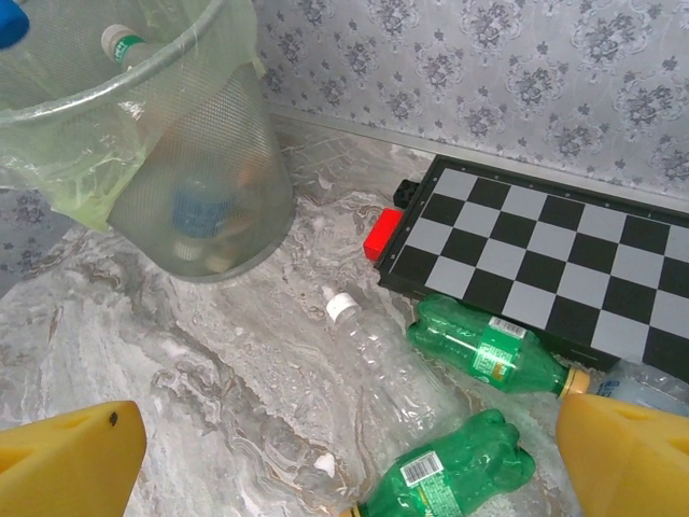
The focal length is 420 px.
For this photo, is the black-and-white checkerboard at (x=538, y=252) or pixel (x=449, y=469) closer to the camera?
The nearer one is pixel (x=449, y=469).
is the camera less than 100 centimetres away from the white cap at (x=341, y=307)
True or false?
true
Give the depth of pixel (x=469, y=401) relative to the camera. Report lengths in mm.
The camera is 403 millimetres from pixel (x=469, y=401).
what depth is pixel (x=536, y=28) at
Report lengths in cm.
The camera is 42.9 centimetres from pixel (x=536, y=28).
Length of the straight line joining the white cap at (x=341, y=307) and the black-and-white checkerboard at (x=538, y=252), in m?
roughly 0.210 metres
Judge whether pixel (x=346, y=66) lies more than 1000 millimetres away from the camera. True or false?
false
